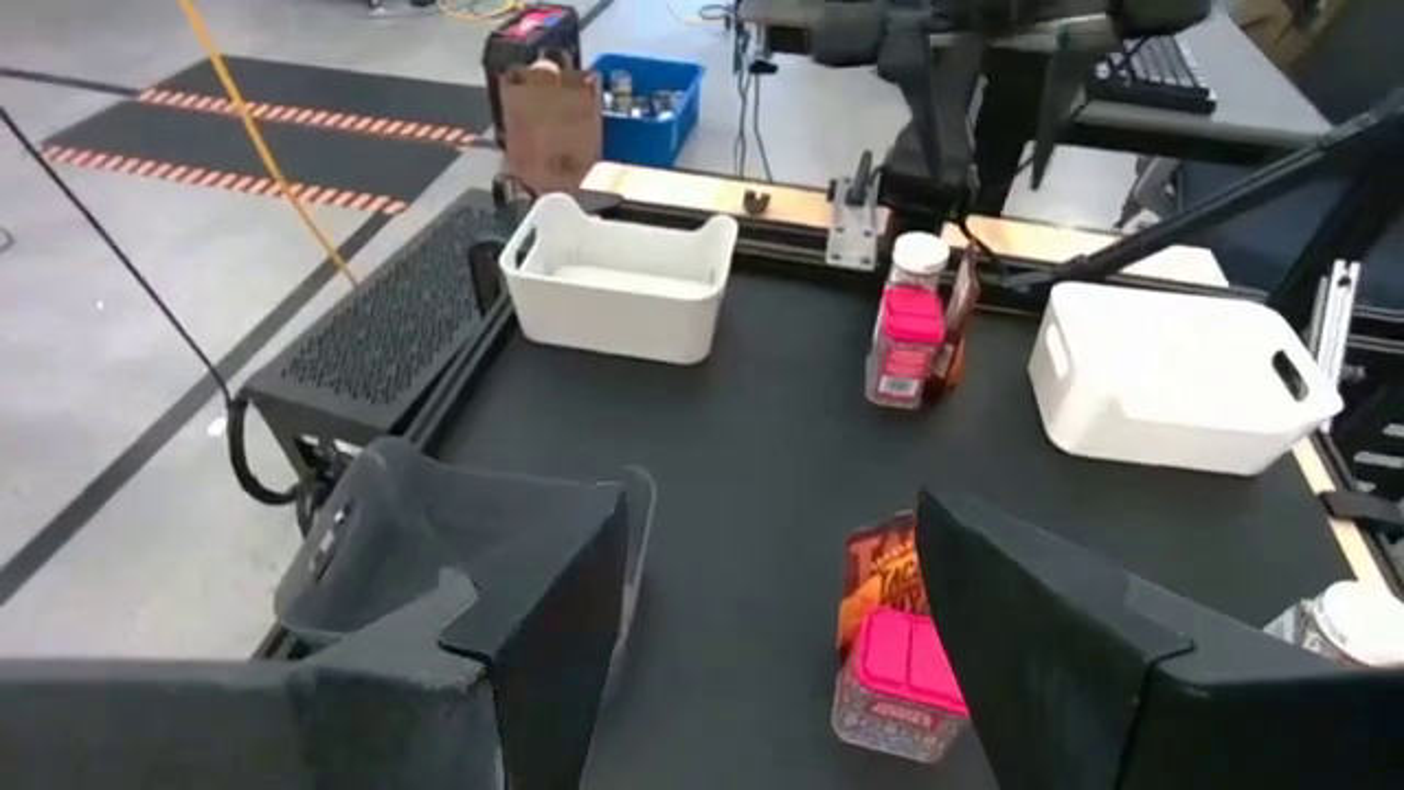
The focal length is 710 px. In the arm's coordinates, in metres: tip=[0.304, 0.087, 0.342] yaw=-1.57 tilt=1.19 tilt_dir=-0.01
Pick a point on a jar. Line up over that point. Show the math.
Jar: pixel (1343, 624)
Where the gripper would land: below the image
Error right in the image ≈ 0.335 m
Error up in the image ≈ 0.134 m
Image right, in the arm's axes = (cos(yaw), sin(yaw)) = (cos(-1.57), sin(-1.57)) = (0.001, -1.000)
Image up, in the arm's axes = (-sin(yaw), cos(yaw)) = (1.000, 0.001)
Move = error right × image right + error up × image up = 0.335 × (0.001, -1.000) + 0.134 × (1.000, 0.001) = (0.134, -0.335) m
Target = tip + move = (0.304, 0.087) + (0.134, -0.335) = (0.438, -0.248) m
Distance to move = √(0.134² + (-0.335)²) = 0.361 m
Lined up to begin with (within 0.02 m)? 0.361 ≥ 0.02, so no
